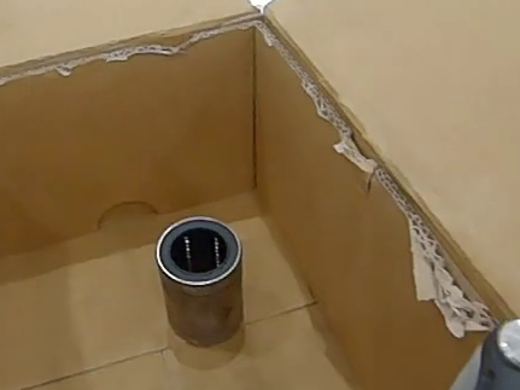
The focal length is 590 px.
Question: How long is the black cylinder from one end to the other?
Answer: 8.1 cm

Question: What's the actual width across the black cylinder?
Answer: 4.8 cm

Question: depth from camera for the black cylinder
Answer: 33.9 cm

